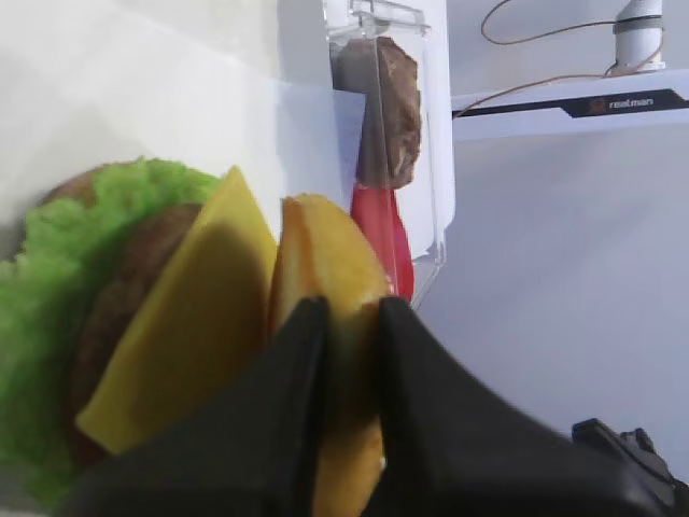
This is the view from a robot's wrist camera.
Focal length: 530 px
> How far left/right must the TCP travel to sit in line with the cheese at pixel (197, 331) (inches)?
Maybe 1.6 inches to the left.
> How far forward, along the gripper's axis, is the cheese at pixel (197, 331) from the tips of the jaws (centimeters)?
Something like 1.8 centimeters.
